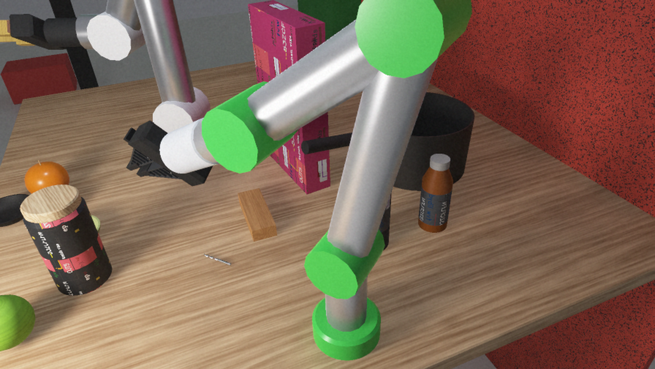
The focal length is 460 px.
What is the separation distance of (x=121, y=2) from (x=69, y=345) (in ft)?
1.84

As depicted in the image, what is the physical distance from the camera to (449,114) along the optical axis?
0.94 meters

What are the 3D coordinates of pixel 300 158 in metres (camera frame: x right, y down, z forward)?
(-0.048, -0.047, 0.827)

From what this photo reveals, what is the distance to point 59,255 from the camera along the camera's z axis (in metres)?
0.62

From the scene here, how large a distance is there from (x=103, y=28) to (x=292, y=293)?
588mm

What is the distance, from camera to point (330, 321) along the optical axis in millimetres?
559

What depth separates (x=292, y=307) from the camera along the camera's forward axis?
0.63m

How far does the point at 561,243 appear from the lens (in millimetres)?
724

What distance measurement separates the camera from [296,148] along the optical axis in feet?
2.73

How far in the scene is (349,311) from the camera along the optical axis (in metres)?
0.54

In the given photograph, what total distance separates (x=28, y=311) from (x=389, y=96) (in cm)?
54.2

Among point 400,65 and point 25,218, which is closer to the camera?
point 400,65

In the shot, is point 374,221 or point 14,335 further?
point 14,335

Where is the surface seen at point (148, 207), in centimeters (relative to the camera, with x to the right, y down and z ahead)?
(-33.0, 4.2, 84.0)

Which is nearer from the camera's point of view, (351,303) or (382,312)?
(351,303)

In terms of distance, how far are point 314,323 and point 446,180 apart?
0.983ft

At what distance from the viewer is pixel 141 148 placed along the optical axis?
54.5 cm
